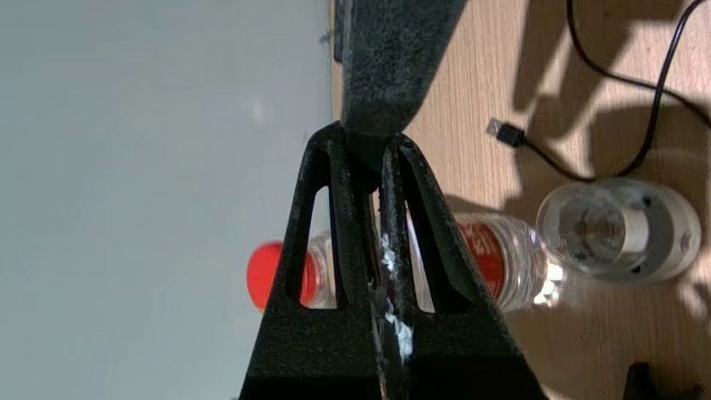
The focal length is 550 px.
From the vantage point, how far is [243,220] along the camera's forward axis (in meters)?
0.49

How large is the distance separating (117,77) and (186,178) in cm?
9.7

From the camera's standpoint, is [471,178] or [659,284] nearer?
[659,284]

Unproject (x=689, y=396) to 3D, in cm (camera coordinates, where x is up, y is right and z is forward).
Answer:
(-11.0, 18.7, 33.1)

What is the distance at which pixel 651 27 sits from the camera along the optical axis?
1.166 feet

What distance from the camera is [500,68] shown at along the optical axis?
437 mm

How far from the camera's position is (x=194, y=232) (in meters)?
0.45

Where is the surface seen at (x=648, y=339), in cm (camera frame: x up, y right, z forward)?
(-8.4, 17.6, 35.4)

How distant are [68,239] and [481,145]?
320 millimetres

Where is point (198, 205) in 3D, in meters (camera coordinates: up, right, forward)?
(-0.005, -0.134, 0.458)

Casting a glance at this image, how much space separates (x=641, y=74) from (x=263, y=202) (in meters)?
0.32

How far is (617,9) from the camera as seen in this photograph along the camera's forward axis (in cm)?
37.2

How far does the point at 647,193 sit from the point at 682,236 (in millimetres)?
29

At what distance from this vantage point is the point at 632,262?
0.31 m

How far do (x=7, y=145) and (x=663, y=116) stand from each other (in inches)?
16.72

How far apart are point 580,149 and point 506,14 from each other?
0.410 ft

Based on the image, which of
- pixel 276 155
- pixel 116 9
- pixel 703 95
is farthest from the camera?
pixel 276 155

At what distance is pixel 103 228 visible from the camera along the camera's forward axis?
39.9 cm

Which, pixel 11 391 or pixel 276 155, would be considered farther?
pixel 276 155

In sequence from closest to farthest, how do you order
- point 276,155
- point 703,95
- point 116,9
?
point 703,95 < point 116,9 < point 276,155

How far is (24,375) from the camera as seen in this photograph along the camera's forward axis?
1.161 ft

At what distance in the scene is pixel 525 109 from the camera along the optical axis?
0.42 meters
